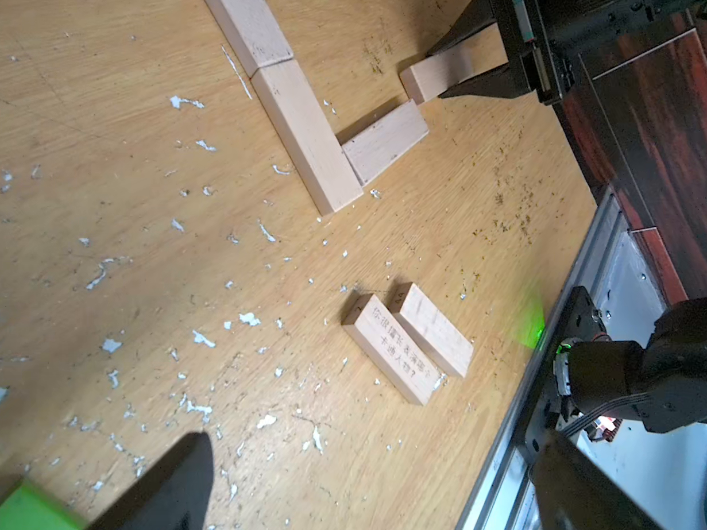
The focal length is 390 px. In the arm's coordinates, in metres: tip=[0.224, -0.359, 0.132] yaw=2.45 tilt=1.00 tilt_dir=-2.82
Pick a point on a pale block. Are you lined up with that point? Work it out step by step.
Pale block: at (370, 325)
Going straight down, the gripper lands at: (206, 413)
Gap right in the image ≈ 0.088 m
Gap up in the image ≈ 0.043 m
Image right, in the arm's axes = (cos(yaw), sin(yaw)) = (cos(2.45), sin(2.45)) = (-0.770, 0.638)
Image up, in the arm's axes = (-sin(yaw), cos(yaw)) = (-0.638, -0.770)
Move = gap right * image right + gap up * image up = 0.088 * (-0.770, 0.638) + 0.043 * (-0.638, -0.770) = (-0.095, 0.023) m
Goal = tip + move = (0.224, -0.359) + (-0.095, 0.023) = (0.129, -0.336) m
Distance to move = sqrt((-0.095)^2 + 0.023^2) = 0.098 m
Lined up (within 0.02 m)? 0.098 >= 0.02, so no
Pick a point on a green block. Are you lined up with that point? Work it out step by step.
Green block: at (29, 528)
Going straight down, the gripper lands at: (206, 413)
Gap right in the image ≈ -0.059 m
Gap up in the image ≈ -0.029 m
Image right, in the arm's axes = (cos(yaw), sin(yaw)) = (cos(2.45), sin(2.45)) = (-0.770, 0.638)
Image up, in the arm's axes = (-sin(yaw), cos(yaw)) = (-0.638, -0.770)
Move = gap right * image right + gap up * image up = -0.059 * (-0.770, 0.638) + (-0.029) * (-0.638, -0.770) = (0.064, -0.015) m
Goal = tip + move = (0.224, -0.359) + (0.064, -0.015) = (0.288, -0.374) m
Distance to move = sqrt(0.064^2 + (-0.015)^2) = 0.066 m
Lined up (within 0.02 m)? 0.066 >= 0.02, so no
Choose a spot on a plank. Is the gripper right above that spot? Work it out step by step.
Plank: at (385, 140)
Going straight down, the gripper lands at: (206, 413)
Gap right in the image ≈ 0.099 m
Gap up in the image ≈ 0.164 m
Image right, in the arm's axes = (cos(yaw), sin(yaw)) = (cos(2.45), sin(2.45)) = (-0.770, 0.638)
Image up, in the arm's axes = (-sin(yaw), cos(yaw)) = (-0.638, -0.770)
Move = gap right * image right + gap up * image up = 0.099 * (-0.770, 0.638) + 0.164 * (-0.638, -0.770) = (-0.181, -0.063) m
Goal = tip + move = (0.224, -0.359) + (-0.181, -0.063) = (0.043, -0.422) m
Distance to move = sqrt((-0.181)^2 + (-0.063)^2) = 0.192 m
Lined up (within 0.02 m)? 0.192 >= 0.02, so no
